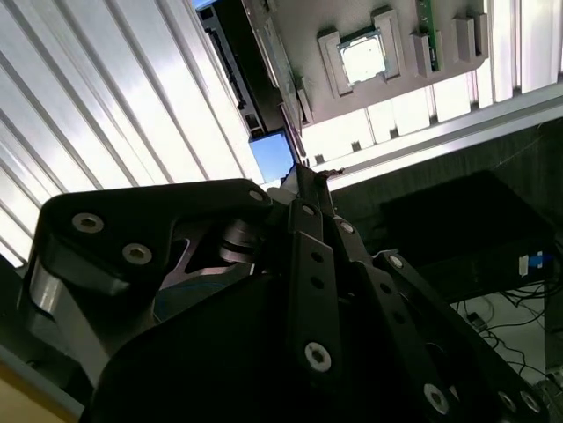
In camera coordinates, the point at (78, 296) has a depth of 71 mm.
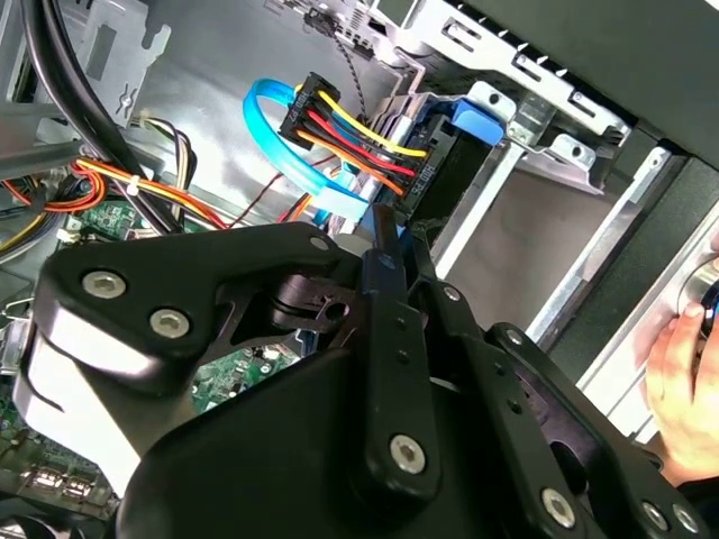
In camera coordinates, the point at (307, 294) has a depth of 108 mm.
